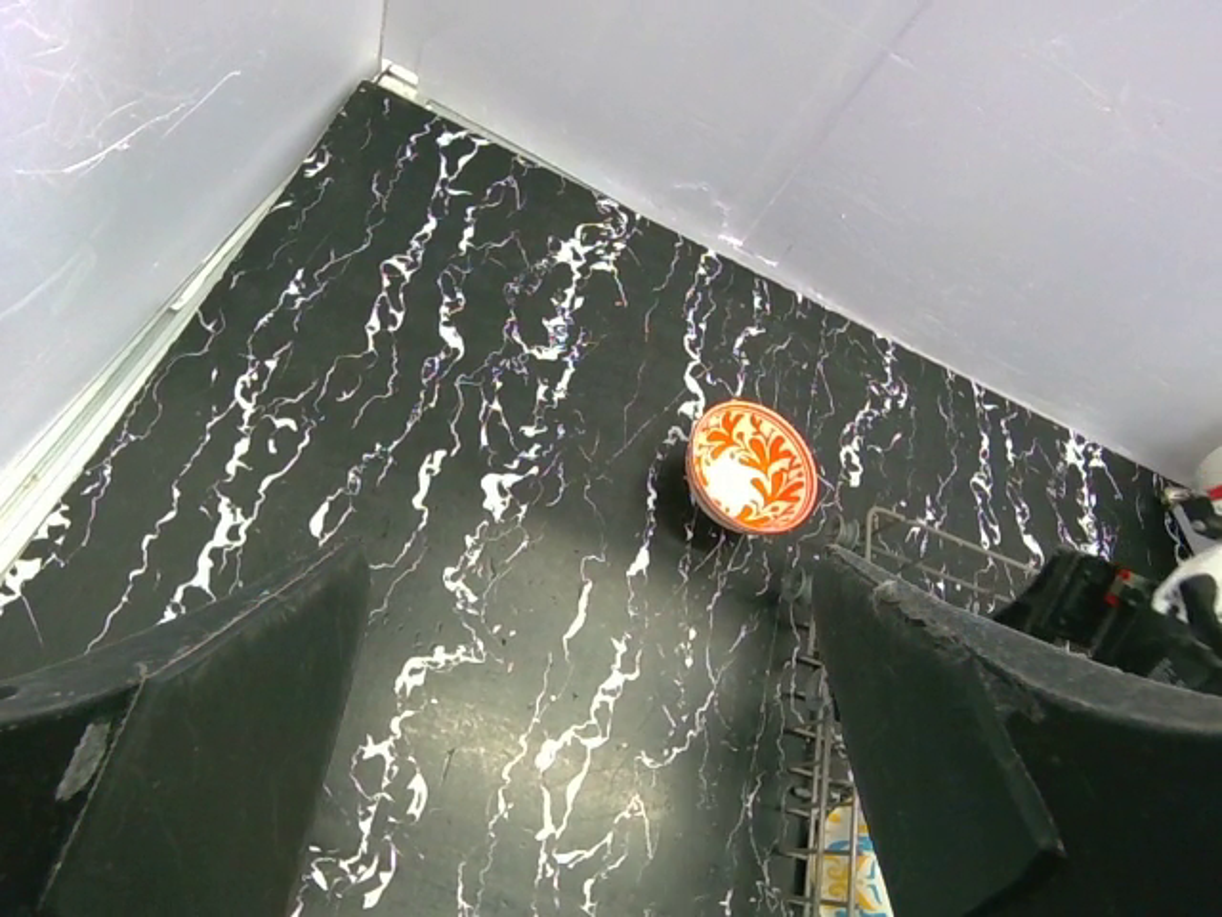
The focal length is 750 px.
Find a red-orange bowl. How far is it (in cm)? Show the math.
Location: (753, 476)
Edge pixels: (699, 419), (801, 522)
Apparent span = √((801 - 699)² + (522 - 419)²) = 145 px
True span ≈ 11.5 cm
Distance from the camera = focal length · true span / apparent span = 750 · 11.5 / 145 = 59.5 cm
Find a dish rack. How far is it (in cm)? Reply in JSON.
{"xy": [837, 879], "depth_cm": 51.1}
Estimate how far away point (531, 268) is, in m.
0.677
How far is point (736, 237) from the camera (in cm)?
76.8
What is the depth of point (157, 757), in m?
0.080
